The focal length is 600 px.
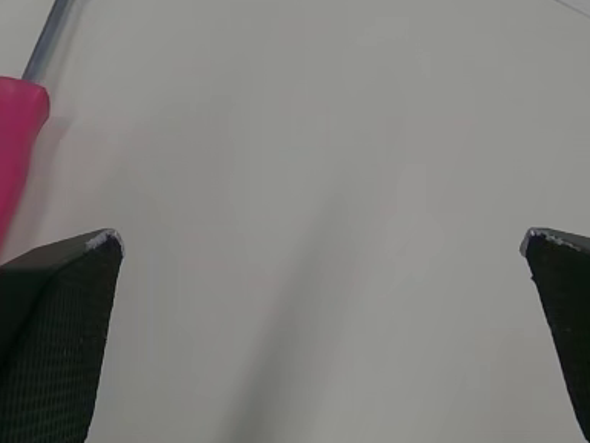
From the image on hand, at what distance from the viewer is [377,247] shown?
0.210m

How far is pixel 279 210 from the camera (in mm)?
207

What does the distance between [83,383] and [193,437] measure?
0.094 metres

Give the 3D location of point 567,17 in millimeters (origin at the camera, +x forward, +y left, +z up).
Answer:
(302, -138, 103)

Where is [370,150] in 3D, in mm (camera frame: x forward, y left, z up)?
(228, -28, 27)

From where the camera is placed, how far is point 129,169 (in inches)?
7.74

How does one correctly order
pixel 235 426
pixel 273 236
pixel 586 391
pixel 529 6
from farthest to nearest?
1. pixel 529 6
2. pixel 273 236
3. pixel 235 426
4. pixel 586 391

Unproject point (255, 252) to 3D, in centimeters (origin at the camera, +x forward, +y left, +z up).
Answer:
(19.8, 1.3, -1.0)

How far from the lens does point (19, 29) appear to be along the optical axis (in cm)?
20.6

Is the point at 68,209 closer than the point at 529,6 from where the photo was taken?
Yes

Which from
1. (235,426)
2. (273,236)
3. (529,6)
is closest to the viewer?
(235,426)

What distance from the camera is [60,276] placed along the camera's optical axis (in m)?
0.073

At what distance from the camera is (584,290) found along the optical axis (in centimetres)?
8.5

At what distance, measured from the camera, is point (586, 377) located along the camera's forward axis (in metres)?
0.085

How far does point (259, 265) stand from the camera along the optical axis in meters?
0.196

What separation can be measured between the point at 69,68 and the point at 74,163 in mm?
38

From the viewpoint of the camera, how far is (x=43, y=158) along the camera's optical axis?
0.189 m

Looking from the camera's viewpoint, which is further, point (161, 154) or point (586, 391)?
point (161, 154)

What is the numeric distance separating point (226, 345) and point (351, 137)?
0.306ft

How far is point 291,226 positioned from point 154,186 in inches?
1.89

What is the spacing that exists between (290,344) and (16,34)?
142 mm

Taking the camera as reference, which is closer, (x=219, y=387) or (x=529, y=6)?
(x=219, y=387)

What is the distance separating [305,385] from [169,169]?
8.2 cm
